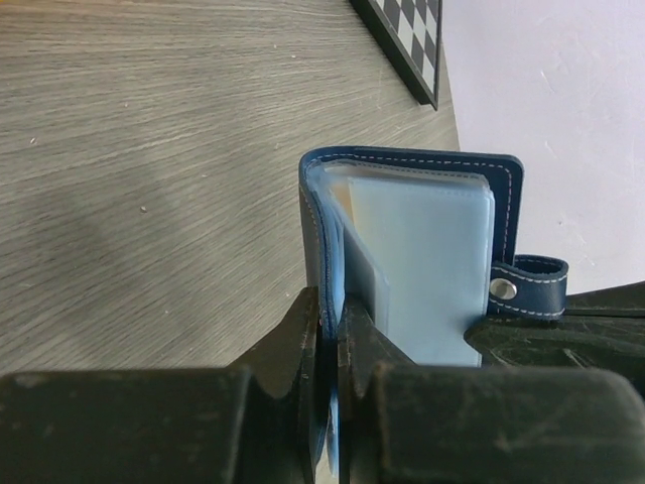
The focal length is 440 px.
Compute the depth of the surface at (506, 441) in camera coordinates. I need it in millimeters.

It's about 30 millimeters away.

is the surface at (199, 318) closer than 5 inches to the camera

no

